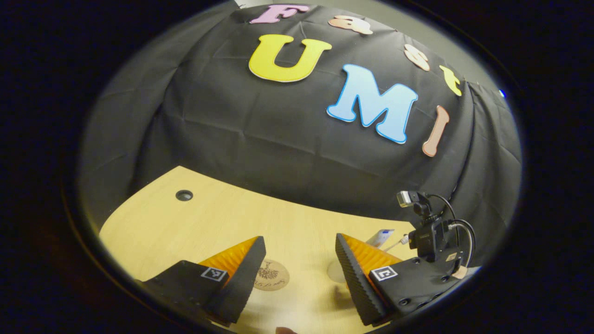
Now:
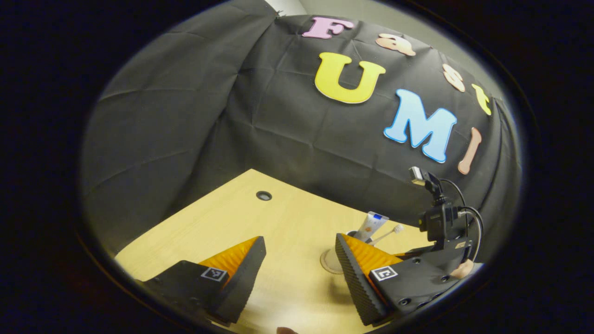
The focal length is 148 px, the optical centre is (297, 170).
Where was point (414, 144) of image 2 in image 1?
[365, 123]
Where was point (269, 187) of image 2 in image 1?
[192, 185]
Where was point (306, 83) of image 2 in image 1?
[240, 66]
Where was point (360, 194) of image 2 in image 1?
[305, 185]
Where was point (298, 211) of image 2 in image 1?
[222, 212]
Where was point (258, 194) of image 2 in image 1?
[178, 193]
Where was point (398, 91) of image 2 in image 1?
[345, 66]
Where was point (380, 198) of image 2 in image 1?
[327, 188]
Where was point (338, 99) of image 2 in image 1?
[273, 78]
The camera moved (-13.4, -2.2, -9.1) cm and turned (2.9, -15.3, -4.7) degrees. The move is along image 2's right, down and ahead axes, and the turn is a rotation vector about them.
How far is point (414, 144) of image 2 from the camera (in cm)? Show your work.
Same point in image 1: (365, 123)
Lens distortion: too large to triangulate
Depth ≈ 59.1 cm
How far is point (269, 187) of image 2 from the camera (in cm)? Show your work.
Same point in image 1: (192, 185)
Lens distortion: too large to triangulate
Depth ≈ 63.2 cm
